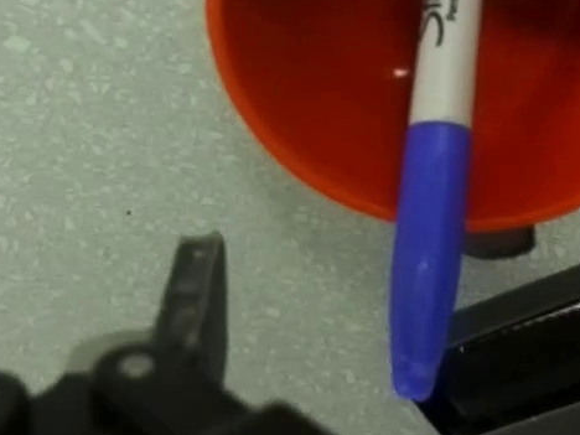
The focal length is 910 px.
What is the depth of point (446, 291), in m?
0.166
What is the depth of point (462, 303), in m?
0.304
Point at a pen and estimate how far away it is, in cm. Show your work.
Pixel: (436, 205)
Edge pixels: (405, 133), (469, 140)
Size in pixels = sqrt((469 - 405)^2 + (140 - 133)^2) = 64 px
True size: about 1.2 cm
Depth = focal length * true size / size in pixels = 910 * 1.2 / 64 = 17.1 cm
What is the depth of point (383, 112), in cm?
20.4
